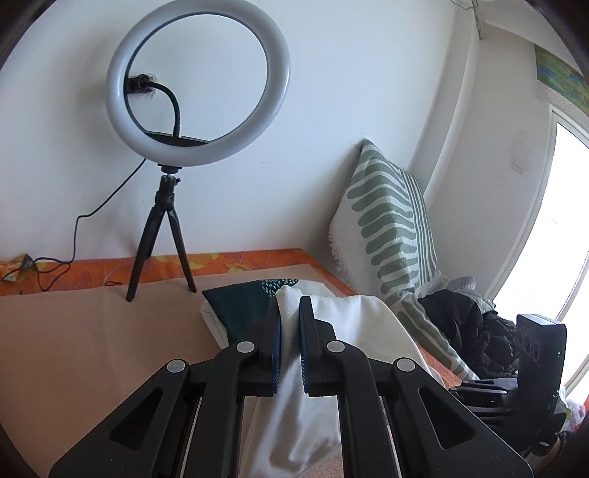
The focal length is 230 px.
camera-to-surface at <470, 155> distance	97.9 cm
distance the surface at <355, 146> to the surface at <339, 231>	28.0 cm
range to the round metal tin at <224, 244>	no round metal tin in view
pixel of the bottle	not in the image
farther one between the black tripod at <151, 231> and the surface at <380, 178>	the surface at <380, 178>
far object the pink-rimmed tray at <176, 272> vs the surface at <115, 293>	not in this picture
